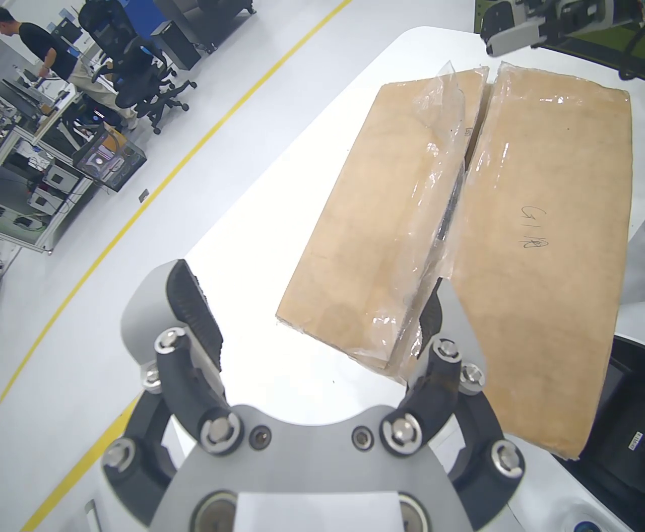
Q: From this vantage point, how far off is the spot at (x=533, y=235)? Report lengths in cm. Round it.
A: 17 cm.
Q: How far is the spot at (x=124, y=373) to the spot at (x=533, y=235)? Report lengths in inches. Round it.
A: 77 in.
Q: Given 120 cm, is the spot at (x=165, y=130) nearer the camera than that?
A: No.
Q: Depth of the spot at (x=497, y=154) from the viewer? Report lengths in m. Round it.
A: 0.20 m.
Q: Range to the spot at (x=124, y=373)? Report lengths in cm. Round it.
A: 143 cm.
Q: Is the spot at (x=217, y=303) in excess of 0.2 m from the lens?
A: Yes.
